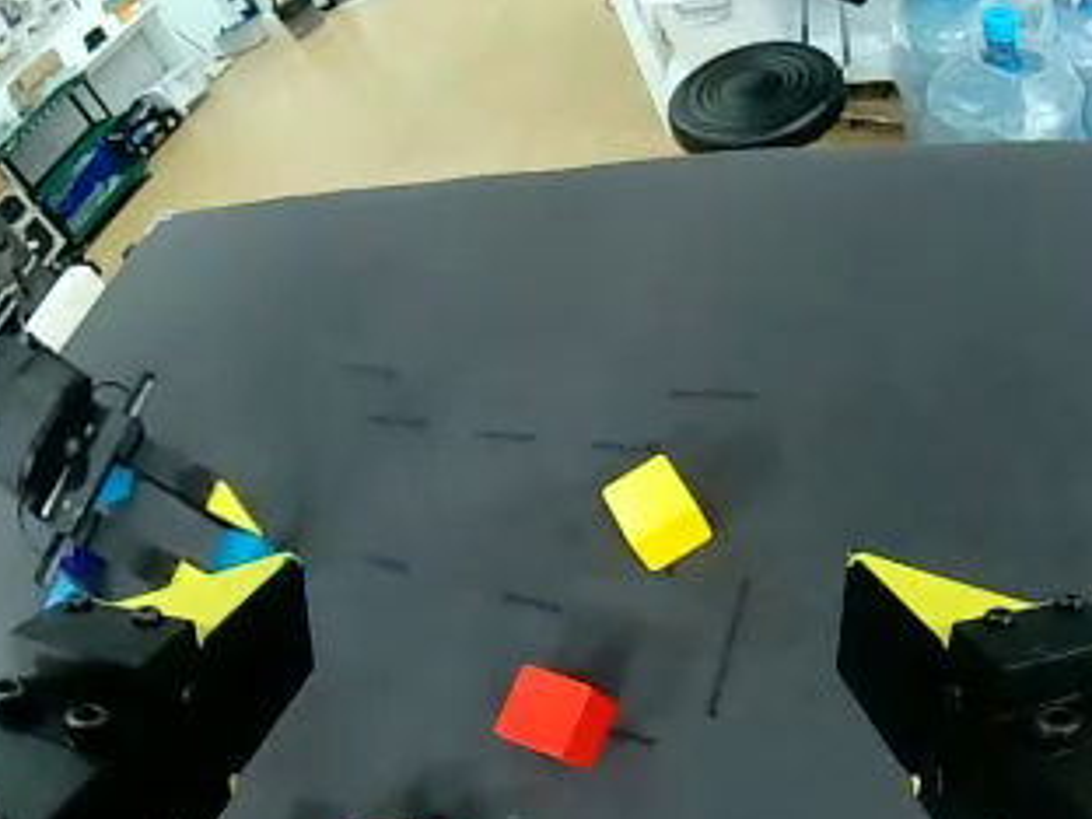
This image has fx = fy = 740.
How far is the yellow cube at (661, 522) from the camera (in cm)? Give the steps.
Physical size ≈ 4.0 cm
Endpoints: (630, 470), (681, 554)
Size in pixels = sqrt((681 - 630)^2 + (554 - 470)^2) = 98 px
Depth = focal length * physical size / size in pixels = 740 * 4.0 / 98 = 30.2 cm
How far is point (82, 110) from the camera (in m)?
3.62
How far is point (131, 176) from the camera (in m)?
3.63
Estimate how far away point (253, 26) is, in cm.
449.7
